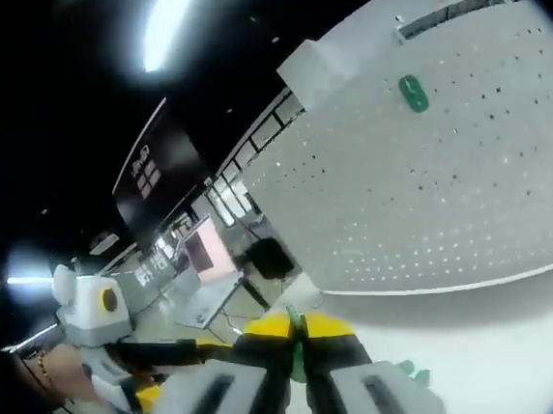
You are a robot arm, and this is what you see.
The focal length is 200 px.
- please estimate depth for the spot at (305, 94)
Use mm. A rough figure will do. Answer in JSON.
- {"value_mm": 2619}
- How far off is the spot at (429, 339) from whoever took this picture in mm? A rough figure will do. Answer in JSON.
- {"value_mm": 192}
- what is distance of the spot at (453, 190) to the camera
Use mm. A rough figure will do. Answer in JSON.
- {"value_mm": 182}
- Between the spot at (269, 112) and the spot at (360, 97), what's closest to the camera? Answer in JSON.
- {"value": "spot at (360, 97)"}
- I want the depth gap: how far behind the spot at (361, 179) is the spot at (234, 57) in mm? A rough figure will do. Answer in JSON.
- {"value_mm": 1827}
